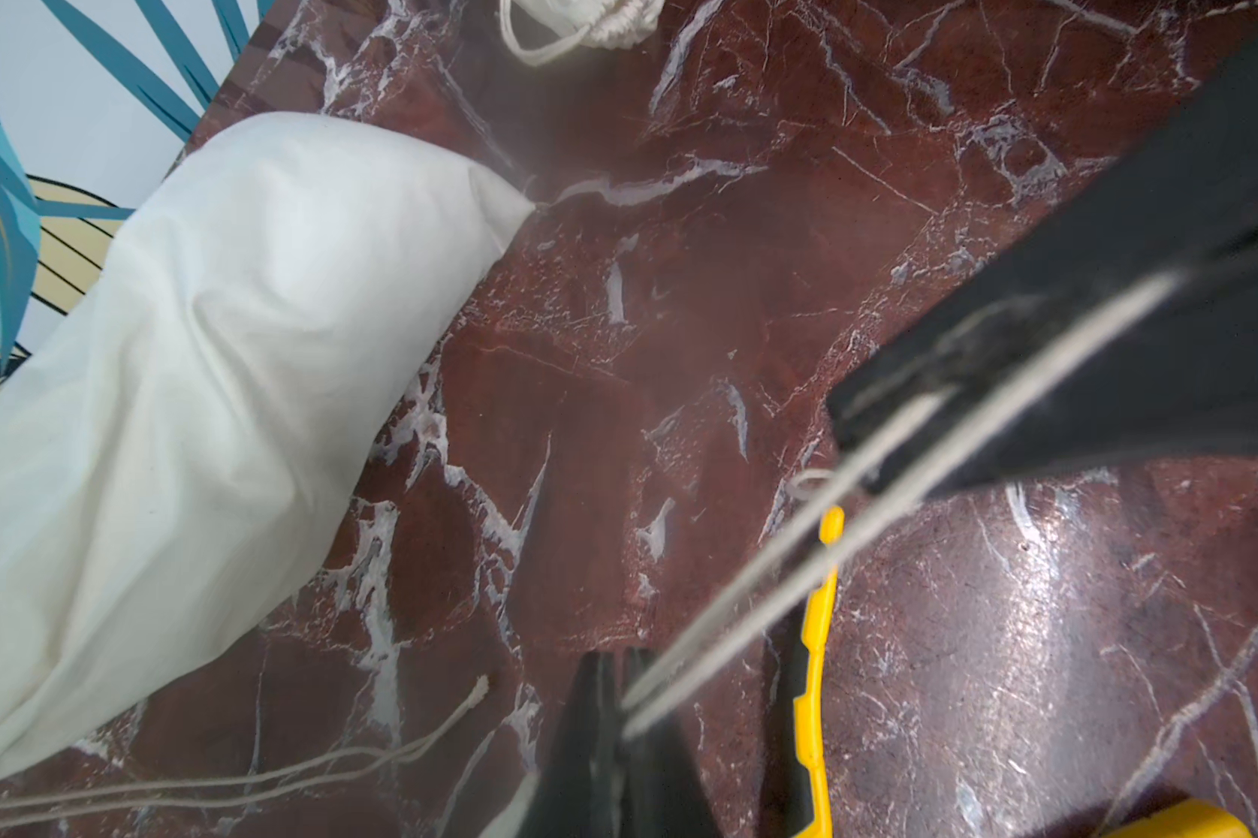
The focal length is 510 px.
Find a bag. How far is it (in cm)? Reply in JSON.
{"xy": [132, 504], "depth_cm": 16.2}
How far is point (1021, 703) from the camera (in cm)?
18.6
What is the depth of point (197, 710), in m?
0.242
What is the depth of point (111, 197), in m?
0.344
